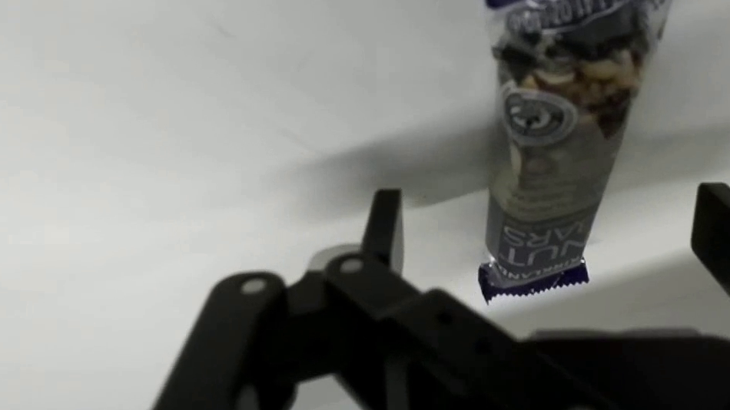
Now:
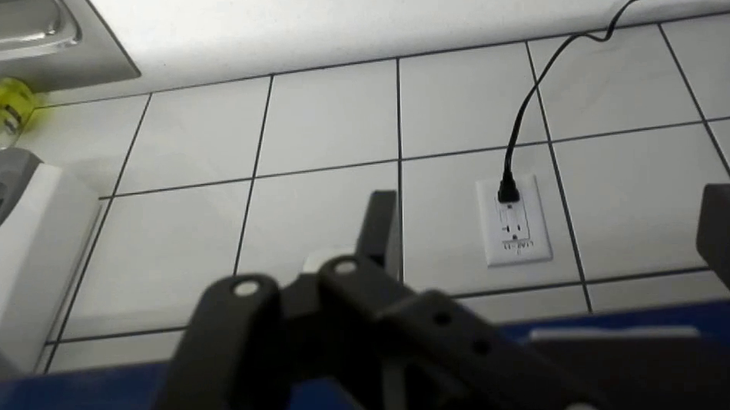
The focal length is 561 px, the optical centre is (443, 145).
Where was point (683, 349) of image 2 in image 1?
on the gripper
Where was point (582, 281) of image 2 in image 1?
hidden
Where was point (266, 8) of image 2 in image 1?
out of view
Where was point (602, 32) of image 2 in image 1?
out of view
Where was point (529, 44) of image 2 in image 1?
out of view
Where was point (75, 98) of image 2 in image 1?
out of view
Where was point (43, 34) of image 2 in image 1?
out of view
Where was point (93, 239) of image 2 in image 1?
out of view
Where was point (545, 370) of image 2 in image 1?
on the gripper
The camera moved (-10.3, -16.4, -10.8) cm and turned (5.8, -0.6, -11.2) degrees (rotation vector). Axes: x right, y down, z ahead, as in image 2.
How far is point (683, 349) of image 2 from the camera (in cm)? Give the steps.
In image 1: it moves with the camera, so can't triangulate
Depth by eye ≈ 9.0 cm
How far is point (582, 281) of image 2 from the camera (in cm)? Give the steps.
In image 1: hidden, so can't triangulate
Depth by eye ≈ 61.9 cm
